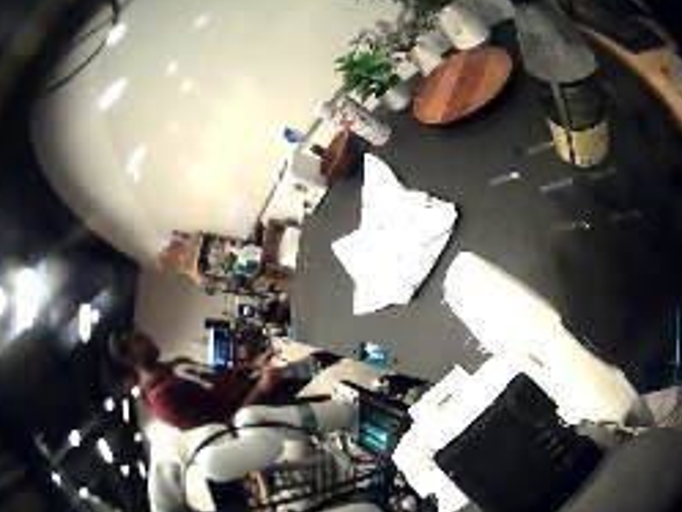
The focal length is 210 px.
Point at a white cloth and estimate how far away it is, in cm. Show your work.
Position in the image: (390, 256)
Opposite edges: (363, 313), (409, 190)
Size in the image = √((409 - 363)² + (313 - 190)²) = 131 px
Actual size ≈ 27.3 cm
Distance = focal length · actual size / size in the image = 210 · 27.3 / 131 = 43.8 cm
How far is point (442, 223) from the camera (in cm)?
33.4
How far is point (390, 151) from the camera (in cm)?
54.4
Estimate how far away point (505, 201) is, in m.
0.279
